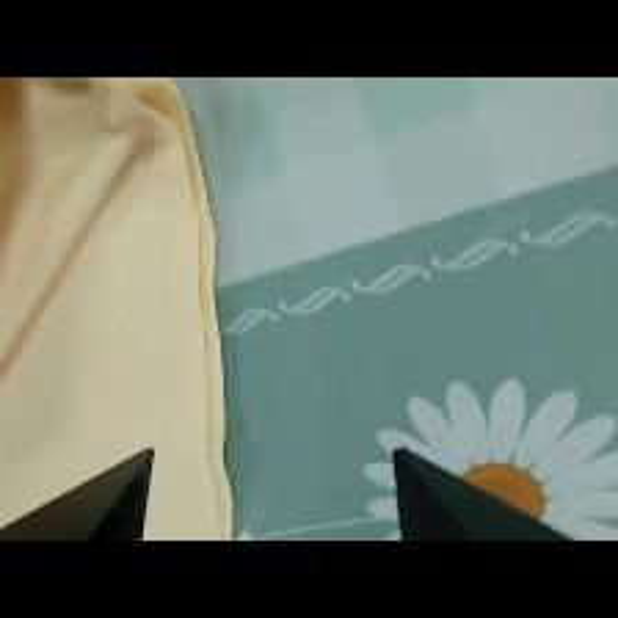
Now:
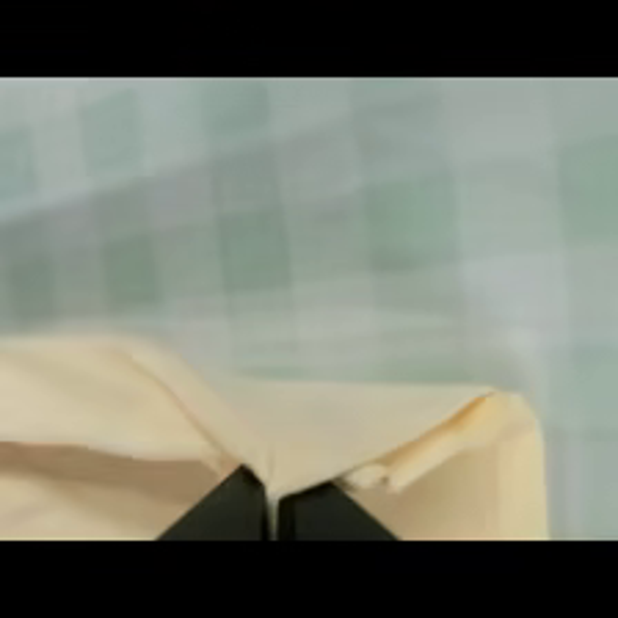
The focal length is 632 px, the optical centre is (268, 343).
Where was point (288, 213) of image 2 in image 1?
out of view
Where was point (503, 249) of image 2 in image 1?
out of view
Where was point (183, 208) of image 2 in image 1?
out of view
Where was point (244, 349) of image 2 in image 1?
out of view
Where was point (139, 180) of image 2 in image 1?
out of view
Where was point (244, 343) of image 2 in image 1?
out of view
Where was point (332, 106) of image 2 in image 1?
out of view
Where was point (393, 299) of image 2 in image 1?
out of view
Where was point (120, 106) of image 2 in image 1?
out of view
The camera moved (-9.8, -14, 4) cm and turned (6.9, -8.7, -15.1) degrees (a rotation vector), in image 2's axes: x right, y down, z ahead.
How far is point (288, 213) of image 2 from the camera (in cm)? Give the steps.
Same point in image 1: out of view, so can't triangulate
Depth by eye ≈ 30.5 cm
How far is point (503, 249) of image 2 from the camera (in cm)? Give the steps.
Same point in image 1: out of view, so can't triangulate
Depth by eye ≈ 26.1 cm
